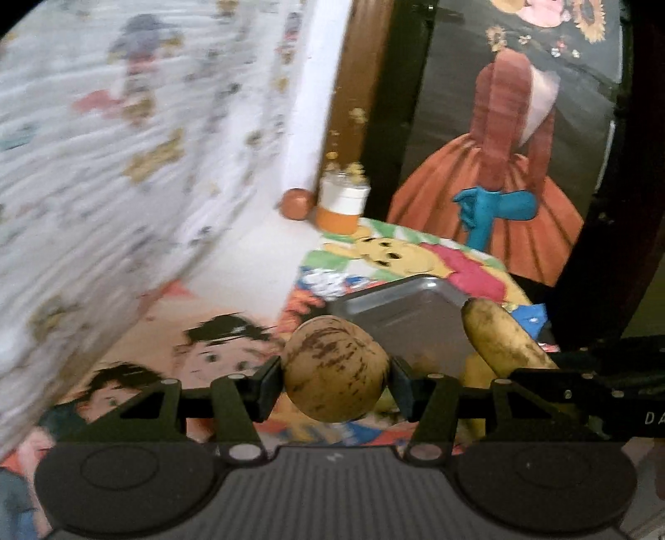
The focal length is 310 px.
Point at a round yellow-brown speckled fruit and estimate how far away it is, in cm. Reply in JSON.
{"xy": [333, 368], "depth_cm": 12.8}
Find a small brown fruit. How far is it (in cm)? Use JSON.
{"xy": [297, 204], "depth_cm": 55.5}
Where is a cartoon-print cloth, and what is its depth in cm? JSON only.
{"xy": [399, 258], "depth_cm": 52.1}
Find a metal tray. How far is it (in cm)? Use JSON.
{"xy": [412, 316], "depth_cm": 36.9}
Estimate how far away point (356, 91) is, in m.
0.506
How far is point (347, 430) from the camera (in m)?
0.216
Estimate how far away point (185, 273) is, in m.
0.339
